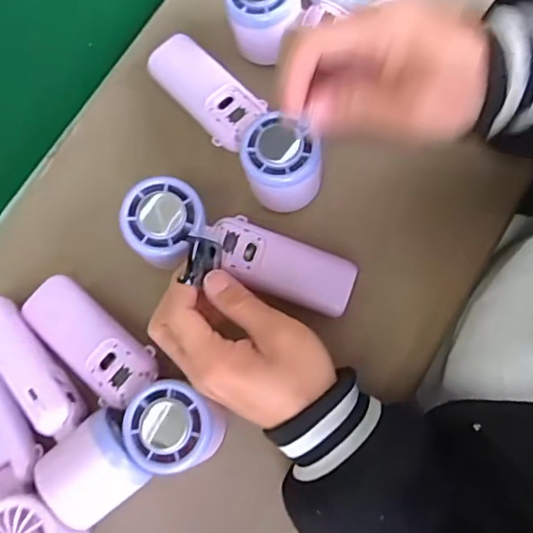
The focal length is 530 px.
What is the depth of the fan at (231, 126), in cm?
39.9
